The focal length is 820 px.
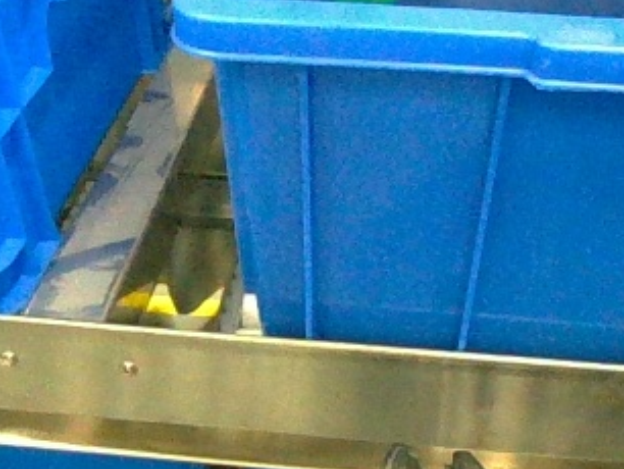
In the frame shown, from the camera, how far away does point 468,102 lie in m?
0.279

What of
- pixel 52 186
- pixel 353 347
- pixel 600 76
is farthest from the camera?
pixel 52 186

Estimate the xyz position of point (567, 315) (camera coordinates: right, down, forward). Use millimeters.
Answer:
(109, 34, 339)

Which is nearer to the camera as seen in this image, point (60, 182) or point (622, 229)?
point (622, 229)

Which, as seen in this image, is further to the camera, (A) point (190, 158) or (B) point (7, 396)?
(A) point (190, 158)

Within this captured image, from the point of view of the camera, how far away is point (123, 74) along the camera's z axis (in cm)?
53.3

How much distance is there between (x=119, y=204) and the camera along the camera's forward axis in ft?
1.455

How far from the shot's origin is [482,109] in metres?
0.280

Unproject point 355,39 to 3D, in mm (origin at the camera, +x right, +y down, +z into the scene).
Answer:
(14, -61, 259)

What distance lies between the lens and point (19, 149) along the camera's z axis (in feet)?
1.282

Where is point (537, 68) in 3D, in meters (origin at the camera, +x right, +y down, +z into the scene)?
(0.069, -0.051, 0.251)

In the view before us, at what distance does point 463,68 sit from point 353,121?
0.158ft

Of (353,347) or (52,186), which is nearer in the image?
(353,347)

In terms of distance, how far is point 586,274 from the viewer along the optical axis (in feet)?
1.063

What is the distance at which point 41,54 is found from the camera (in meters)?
0.402

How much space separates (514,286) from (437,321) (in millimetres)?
38

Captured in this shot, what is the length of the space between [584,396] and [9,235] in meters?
0.270

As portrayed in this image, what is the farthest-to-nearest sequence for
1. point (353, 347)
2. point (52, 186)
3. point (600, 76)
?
point (52, 186) → point (353, 347) → point (600, 76)

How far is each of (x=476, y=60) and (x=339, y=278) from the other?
0.118 meters

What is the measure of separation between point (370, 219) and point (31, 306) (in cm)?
18.0

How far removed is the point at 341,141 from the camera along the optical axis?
0.977 ft

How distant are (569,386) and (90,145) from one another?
0.305m

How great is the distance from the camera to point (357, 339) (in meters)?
0.362
